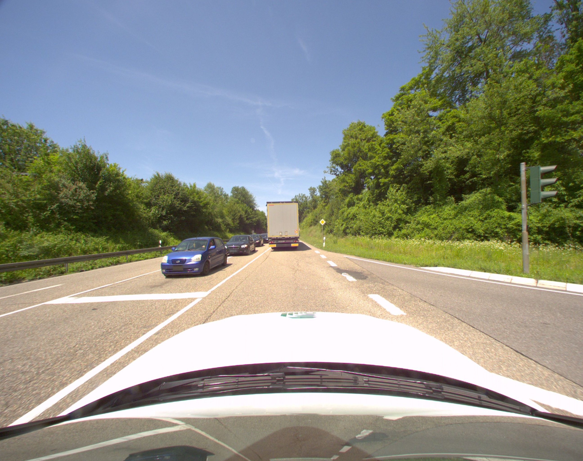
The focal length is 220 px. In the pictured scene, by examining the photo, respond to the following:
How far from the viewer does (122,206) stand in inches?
736

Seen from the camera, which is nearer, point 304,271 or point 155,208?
point 304,271

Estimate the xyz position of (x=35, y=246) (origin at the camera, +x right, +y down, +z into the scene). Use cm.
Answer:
(-1363, 87, 1142)

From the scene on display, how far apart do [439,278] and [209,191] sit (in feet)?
134

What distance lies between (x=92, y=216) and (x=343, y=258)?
18338 millimetres

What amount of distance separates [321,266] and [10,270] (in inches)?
497

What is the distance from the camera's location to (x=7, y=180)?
14.4 meters

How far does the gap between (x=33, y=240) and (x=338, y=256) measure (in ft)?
56.2

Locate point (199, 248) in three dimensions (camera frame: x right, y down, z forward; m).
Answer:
(-4.36, 0.85, 9.85)

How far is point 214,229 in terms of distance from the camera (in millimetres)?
43757

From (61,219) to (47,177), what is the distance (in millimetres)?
2978

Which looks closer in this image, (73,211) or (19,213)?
(19,213)

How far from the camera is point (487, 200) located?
1576cm

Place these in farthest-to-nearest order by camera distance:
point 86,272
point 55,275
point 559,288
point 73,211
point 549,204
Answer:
point 73,211 → point 549,204 → point 86,272 → point 55,275 → point 559,288

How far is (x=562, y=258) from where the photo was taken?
28.7ft

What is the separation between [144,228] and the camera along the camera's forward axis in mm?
21876

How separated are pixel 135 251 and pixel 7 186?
740cm

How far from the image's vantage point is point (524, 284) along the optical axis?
626cm

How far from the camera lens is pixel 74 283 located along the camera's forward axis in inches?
314

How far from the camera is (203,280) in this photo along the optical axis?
24.3 ft

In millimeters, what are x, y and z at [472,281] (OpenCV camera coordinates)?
(5478, 1577, 6743)

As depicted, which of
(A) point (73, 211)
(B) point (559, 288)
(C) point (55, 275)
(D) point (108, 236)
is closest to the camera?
(B) point (559, 288)

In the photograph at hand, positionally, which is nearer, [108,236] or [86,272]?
[86,272]
